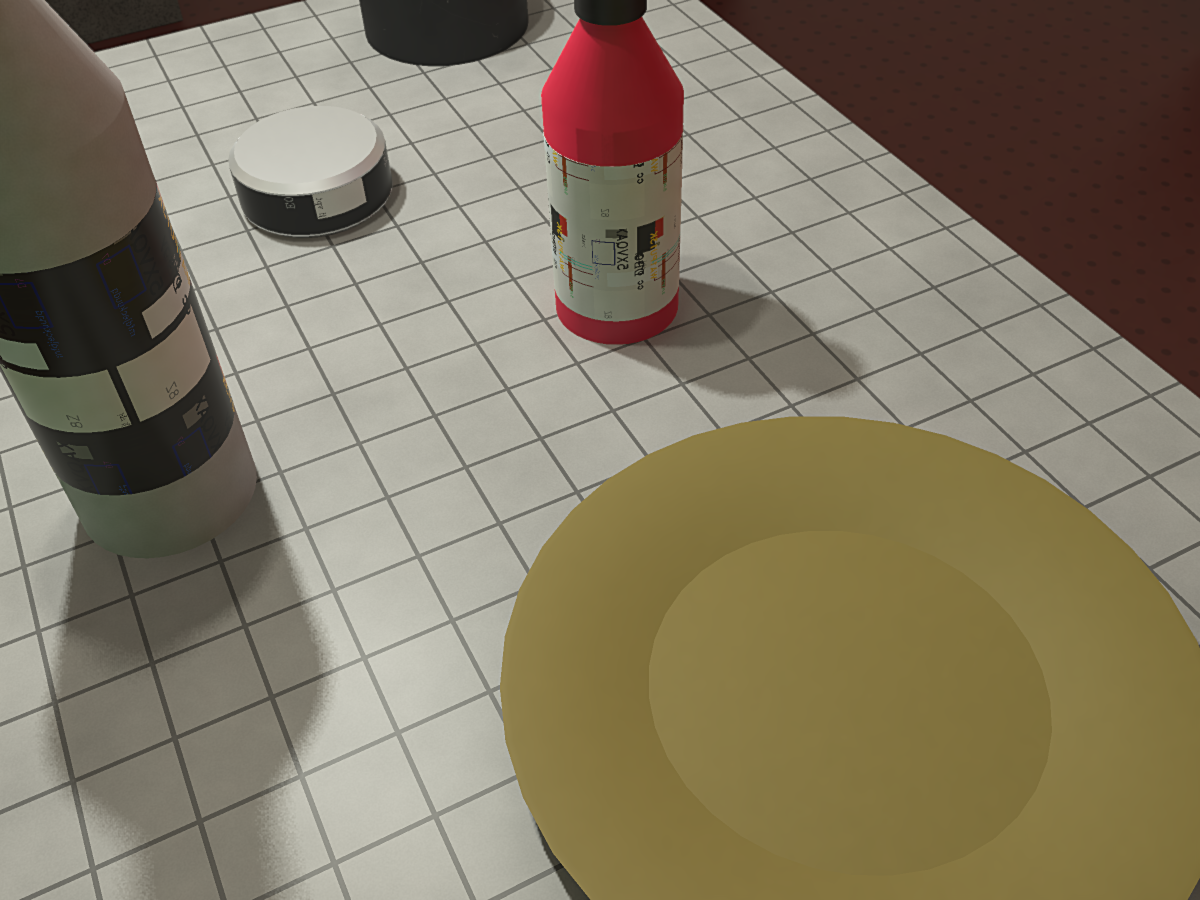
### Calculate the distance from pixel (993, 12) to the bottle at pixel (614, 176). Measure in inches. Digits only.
94.7

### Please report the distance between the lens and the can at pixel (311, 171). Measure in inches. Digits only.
24.9

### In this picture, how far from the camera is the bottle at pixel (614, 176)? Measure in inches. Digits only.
20.2

